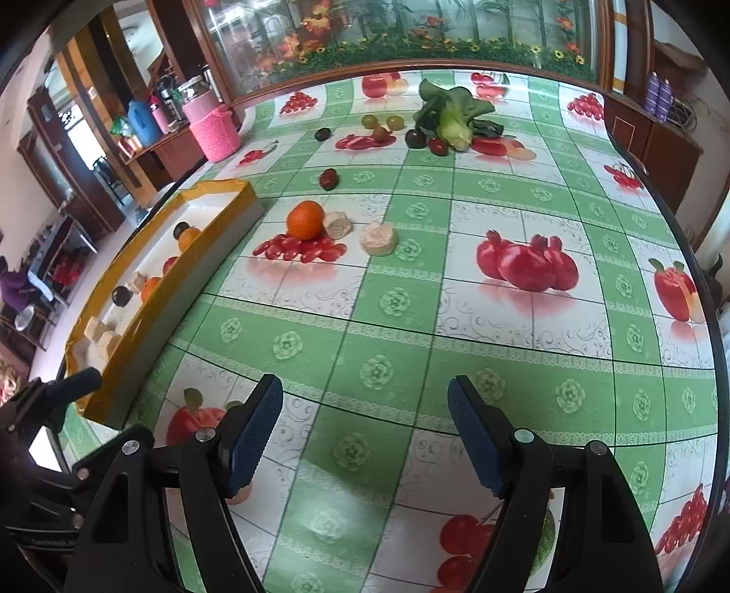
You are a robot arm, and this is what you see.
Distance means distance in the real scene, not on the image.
The distance from the point at 166,195 to the point at 319,82 is 922 mm.
Between the point at 507,237 and the point at 166,195, the greater distance from the camera belongs to the point at 166,195.
The estimated depth of the point at 372,384 from the camera is 164 mm.
Along the depth axis, the point at 236,240 lies beyond the point at 346,254 by 37 mm.
In camera coordinates, the point at 392,251 has a depth of 218 mm.
The point at 507,237 and the point at 372,384 are 159 mm apart.
